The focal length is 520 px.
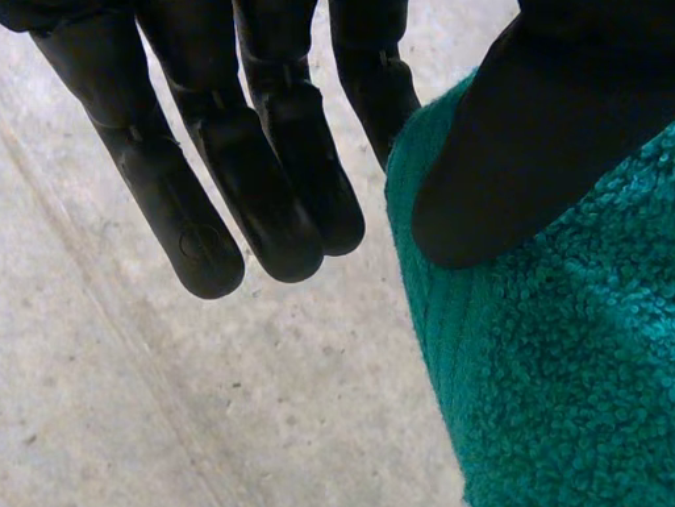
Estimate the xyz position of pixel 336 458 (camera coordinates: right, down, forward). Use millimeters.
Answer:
(-2, 252, 620)

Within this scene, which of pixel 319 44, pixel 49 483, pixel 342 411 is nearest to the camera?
pixel 49 483

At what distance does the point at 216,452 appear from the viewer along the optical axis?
58.1 centimetres

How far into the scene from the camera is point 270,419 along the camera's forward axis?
0.618m

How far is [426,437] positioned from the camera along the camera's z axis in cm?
67.1

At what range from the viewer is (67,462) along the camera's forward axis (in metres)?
0.531

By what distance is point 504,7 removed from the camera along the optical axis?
4.020 feet

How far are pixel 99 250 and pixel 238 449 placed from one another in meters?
0.299

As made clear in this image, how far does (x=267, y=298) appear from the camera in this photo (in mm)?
691

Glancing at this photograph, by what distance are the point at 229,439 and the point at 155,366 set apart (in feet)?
0.398

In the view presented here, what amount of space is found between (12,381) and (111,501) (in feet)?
0.548

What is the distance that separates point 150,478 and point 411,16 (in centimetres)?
97.8

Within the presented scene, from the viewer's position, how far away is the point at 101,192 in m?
0.684

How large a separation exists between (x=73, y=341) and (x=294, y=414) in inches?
10.63

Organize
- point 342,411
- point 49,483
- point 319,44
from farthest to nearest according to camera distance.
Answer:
point 319,44, point 342,411, point 49,483

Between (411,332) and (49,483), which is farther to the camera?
(411,332)

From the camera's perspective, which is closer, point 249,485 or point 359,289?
point 249,485

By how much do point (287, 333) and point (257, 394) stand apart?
9.0cm

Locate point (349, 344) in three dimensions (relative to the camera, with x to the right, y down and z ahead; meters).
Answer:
(0.016, 0.124, 0.698)

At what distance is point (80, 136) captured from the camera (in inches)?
28.04

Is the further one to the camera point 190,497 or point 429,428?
point 429,428

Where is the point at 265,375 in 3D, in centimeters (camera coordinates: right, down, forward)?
(-9.0, 15.3, 64.1)

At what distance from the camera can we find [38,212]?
0.646 meters
